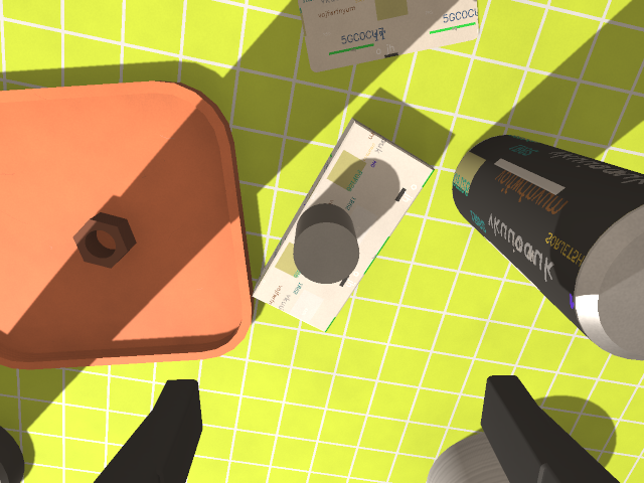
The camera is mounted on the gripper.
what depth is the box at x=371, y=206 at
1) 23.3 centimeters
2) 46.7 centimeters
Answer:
1
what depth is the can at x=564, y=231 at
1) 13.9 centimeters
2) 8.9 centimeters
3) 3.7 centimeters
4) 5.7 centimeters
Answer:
1
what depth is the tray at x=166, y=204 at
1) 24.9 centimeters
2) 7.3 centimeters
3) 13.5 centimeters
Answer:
1
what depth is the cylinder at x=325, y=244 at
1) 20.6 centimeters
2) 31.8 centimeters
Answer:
1
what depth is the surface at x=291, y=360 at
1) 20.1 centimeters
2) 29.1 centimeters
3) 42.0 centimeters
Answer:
2
